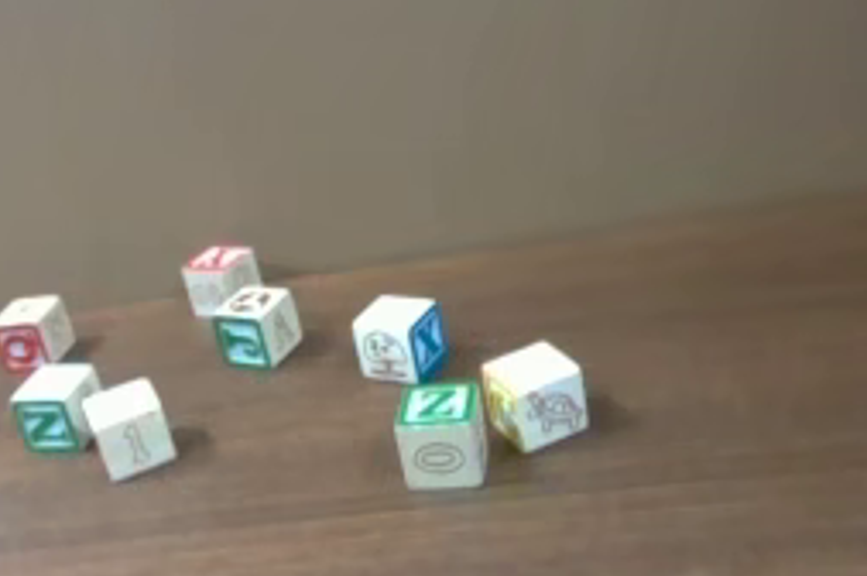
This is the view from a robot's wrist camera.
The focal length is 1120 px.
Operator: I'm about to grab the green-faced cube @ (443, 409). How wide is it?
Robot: 0.034 metres
